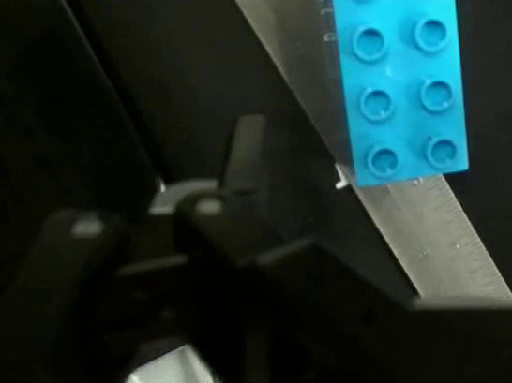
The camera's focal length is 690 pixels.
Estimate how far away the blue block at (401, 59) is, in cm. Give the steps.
Physical size ≈ 3.1 cm
Endpoints: (340, 68), (458, 52)
Apparent size = sqrt((458 - 340)^2 + (68 - 52)^2) = 119 px
Depth = focal length * physical size / apparent size = 690 * 3.1 / 119 = 18.0 cm
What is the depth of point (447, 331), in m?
0.079
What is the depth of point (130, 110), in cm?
20.6
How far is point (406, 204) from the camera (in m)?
0.214
